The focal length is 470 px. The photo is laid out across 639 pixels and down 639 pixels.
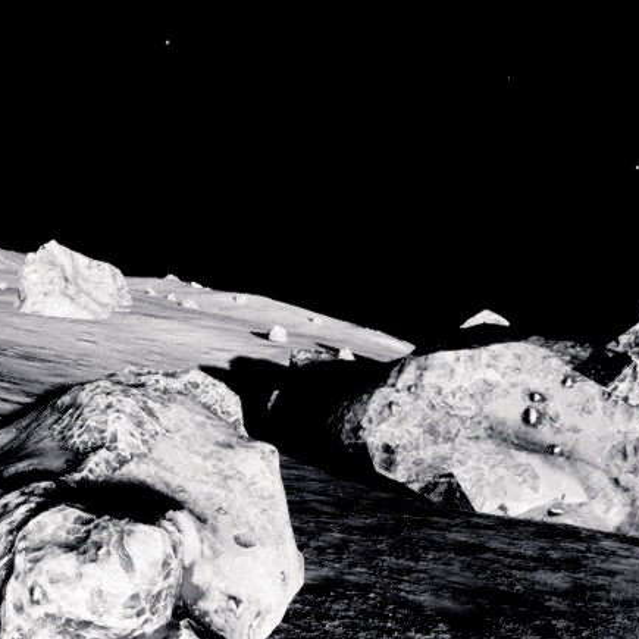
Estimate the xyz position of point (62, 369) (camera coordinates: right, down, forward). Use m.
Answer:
(-15.25, 3.02, 25.95)

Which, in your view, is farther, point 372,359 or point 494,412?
point 372,359

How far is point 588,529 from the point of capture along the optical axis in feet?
44.4

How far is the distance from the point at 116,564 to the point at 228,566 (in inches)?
67.2

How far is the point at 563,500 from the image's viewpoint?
12454mm

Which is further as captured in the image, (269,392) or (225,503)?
(269,392)

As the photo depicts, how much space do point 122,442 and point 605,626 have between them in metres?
8.42

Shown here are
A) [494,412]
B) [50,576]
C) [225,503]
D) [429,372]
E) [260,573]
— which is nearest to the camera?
[50,576]

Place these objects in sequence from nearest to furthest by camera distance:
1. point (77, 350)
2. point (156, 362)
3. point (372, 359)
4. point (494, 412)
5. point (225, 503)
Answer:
1. point (225, 503)
2. point (494, 412)
3. point (77, 350)
4. point (156, 362)
5. point (372, 359)

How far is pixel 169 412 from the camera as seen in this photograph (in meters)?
5.98

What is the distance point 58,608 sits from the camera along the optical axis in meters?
2.43

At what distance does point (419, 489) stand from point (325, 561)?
616cm

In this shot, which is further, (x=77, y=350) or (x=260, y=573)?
(x=77, y=350)

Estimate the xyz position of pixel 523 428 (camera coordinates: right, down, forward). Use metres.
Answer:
(5.67, 3.18, 13.88)

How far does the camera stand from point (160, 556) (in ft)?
9.20

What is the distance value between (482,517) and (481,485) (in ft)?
6.89

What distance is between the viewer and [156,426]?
5.42 meters

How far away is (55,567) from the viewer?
251cm

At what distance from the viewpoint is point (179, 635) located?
292 cm

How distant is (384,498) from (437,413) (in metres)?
3.11

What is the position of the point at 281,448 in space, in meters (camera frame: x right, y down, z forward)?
(-1.81, 6.00, 20.90)

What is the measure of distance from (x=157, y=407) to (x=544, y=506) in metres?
10.9

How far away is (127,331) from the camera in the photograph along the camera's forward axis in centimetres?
4240
